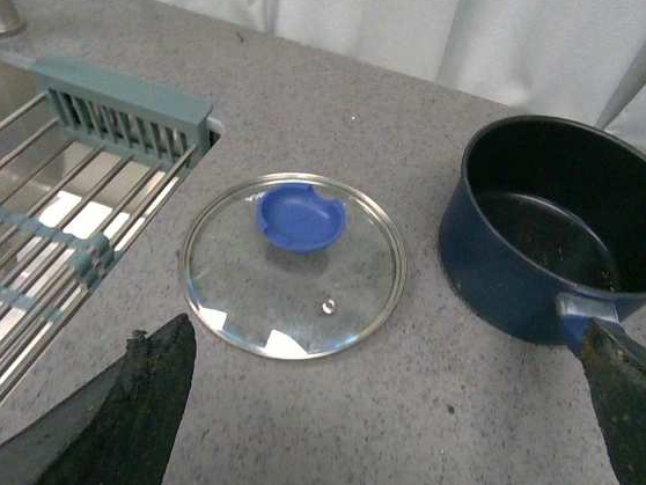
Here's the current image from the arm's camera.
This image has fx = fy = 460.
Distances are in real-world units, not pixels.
Q: What's the spatial distance between point (x=411, y=365) and point (x=226, y=178)?
A: Roughly 22.7 cm in a straight line.
Q: What distance is point (x=411, y=365) from the camera at?
A: I'd estimate 31.6 cm.
Q: What depth would a depth sensor at the camera report for point (x=111, y=227)?
A: I'd say 44.3 cm.
